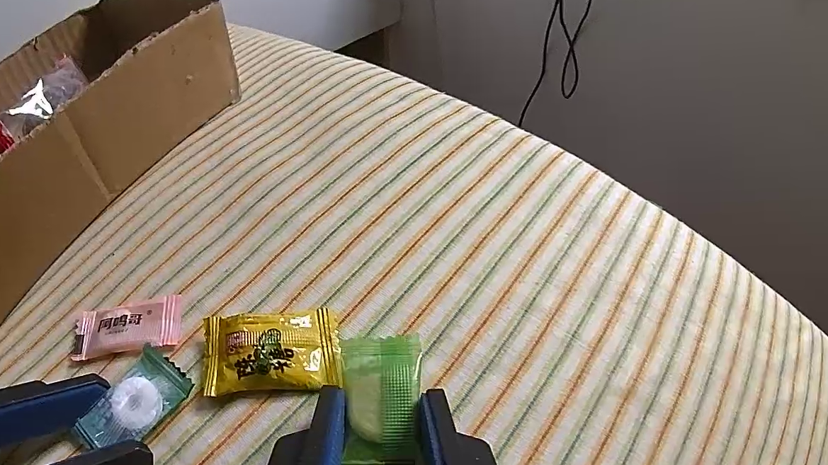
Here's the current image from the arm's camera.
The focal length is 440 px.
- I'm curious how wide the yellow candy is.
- 0.024 metres
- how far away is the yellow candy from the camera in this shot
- 0.131 metres
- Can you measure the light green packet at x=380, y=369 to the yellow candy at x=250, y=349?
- 0.041 metres
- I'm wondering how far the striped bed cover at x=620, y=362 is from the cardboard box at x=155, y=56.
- 0.227 metres
